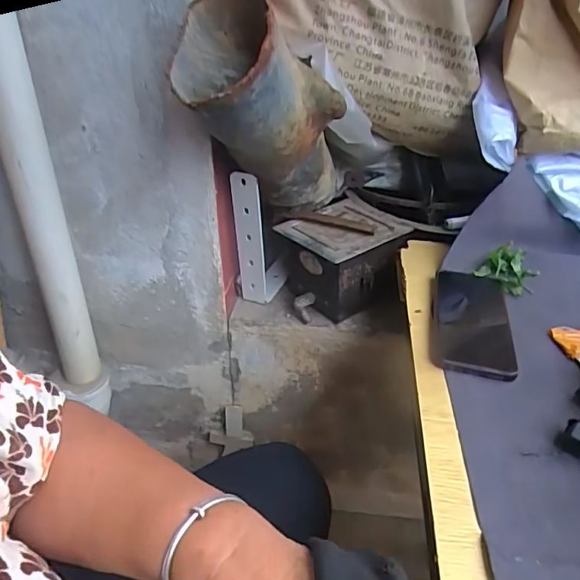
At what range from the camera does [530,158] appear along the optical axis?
63.5 centimetres

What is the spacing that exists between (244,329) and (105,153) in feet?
0.93

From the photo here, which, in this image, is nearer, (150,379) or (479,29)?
(479,29)

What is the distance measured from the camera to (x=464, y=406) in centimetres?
43.5

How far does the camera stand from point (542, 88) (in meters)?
0.60

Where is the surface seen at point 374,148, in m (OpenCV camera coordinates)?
(0.117, -0.196, 0.680)

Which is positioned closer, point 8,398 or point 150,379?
point 8,398

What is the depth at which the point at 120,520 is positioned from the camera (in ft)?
0.93

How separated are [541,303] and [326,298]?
26.8 centimetres

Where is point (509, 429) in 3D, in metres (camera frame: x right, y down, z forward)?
(0.184, 0.117, 0.413)

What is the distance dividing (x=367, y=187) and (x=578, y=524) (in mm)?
544

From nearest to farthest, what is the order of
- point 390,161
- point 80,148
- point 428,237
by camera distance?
1. point 80,148
2. point 428,237
3. point 390,161

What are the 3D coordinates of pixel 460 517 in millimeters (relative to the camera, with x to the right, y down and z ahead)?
(120, 161, 351)

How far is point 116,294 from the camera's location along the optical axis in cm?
67.7

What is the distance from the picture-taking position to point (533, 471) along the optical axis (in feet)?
1.26

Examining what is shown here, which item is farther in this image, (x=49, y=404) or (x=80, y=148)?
(x=80, y=148)

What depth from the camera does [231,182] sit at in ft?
2.02

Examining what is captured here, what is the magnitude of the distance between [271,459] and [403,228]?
348 mm

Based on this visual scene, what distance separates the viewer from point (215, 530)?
0.854ft

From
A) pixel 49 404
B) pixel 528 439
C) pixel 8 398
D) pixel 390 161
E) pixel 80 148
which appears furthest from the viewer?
pixel 390 161

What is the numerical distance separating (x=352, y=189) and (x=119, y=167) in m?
0.35

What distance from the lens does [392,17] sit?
1.872 feet

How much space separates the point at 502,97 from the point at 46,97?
1.802 ft
